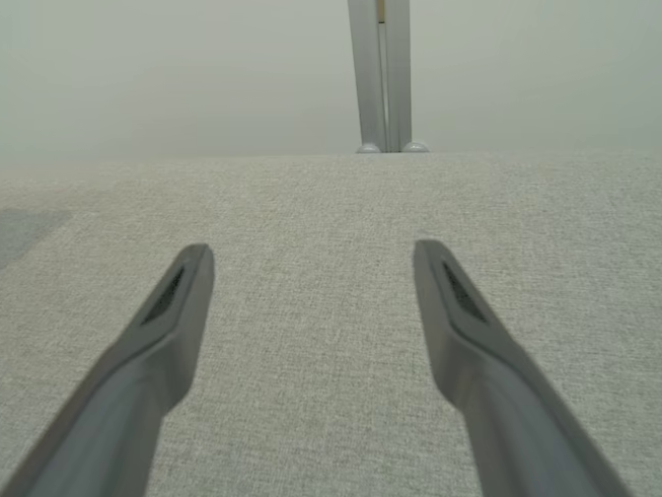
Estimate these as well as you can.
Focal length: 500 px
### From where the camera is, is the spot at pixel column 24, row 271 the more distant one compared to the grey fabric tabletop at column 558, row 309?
Yes.

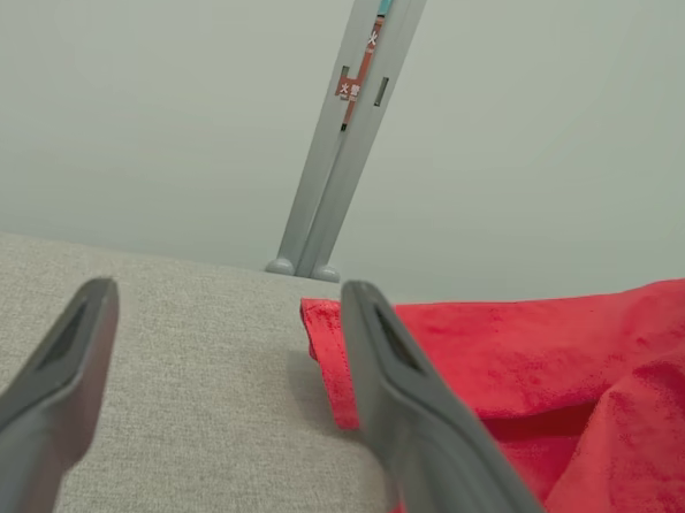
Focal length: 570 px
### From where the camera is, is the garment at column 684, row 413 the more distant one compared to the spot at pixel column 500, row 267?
No.

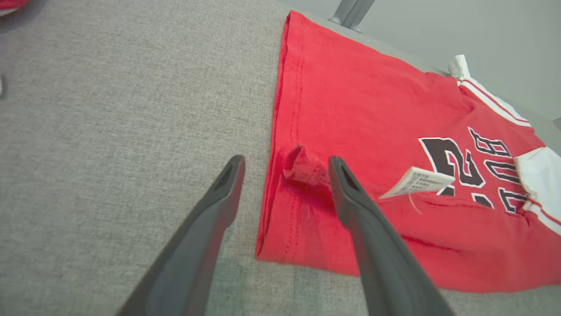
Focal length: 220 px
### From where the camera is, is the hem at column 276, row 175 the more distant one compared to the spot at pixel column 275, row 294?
Yes.

